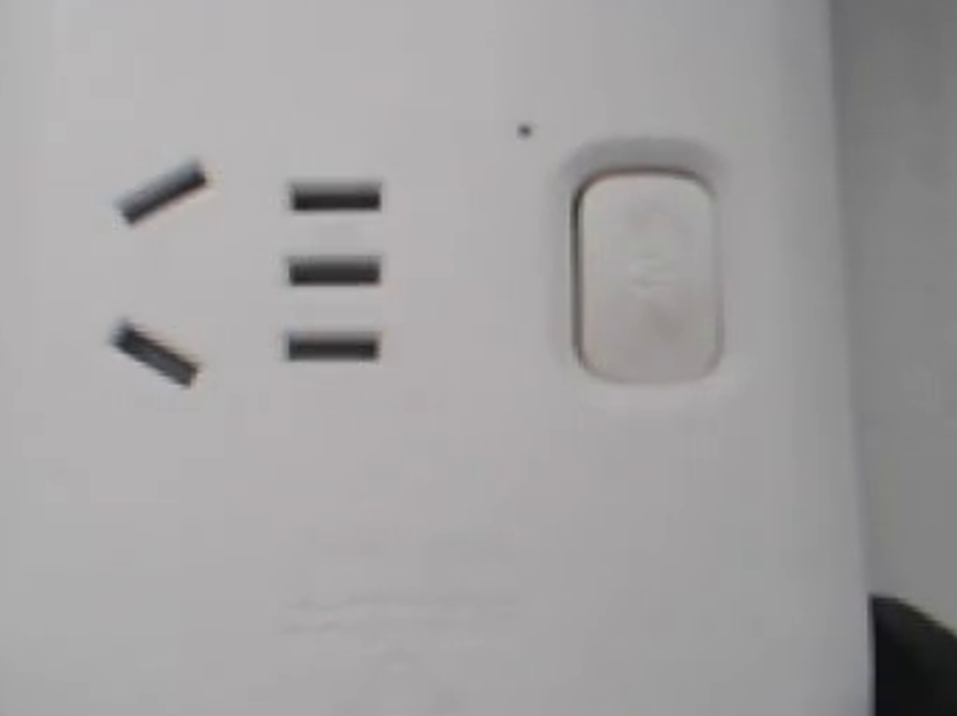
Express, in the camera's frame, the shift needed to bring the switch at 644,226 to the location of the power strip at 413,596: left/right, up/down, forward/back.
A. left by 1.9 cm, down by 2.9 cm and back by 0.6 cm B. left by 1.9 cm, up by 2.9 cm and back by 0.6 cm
A

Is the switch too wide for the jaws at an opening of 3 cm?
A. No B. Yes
A

